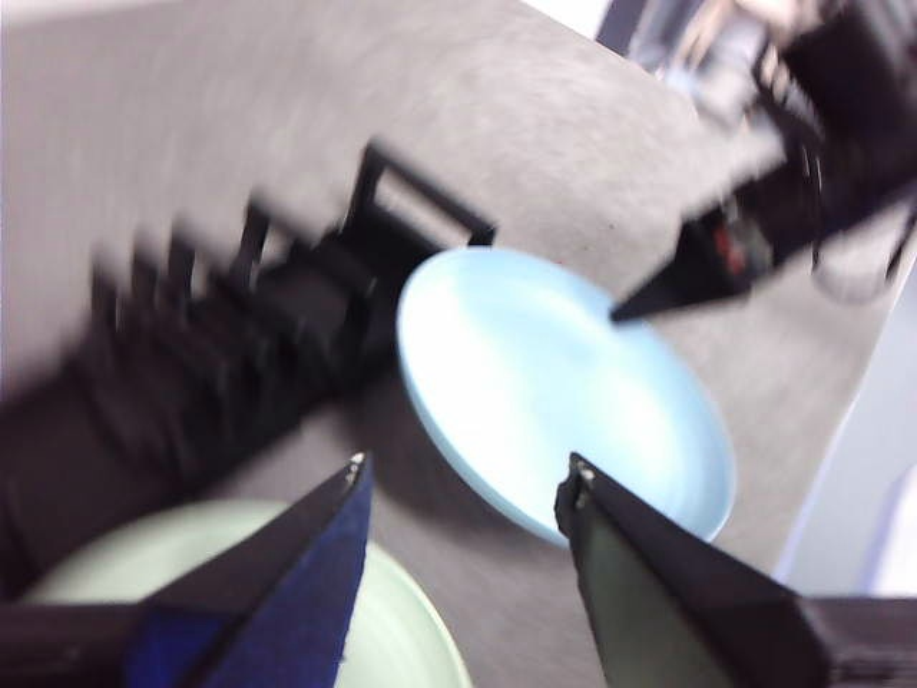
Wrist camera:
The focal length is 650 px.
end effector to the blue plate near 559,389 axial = 25.8 cm.
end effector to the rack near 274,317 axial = 20.9 cm.
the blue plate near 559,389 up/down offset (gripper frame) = 9.7 cm down.
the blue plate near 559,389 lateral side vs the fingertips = Right.
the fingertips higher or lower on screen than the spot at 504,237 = Lower.
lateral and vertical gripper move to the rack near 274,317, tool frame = 10.2 cm left, then 3.4 cm down.
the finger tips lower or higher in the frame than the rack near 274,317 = Lower.
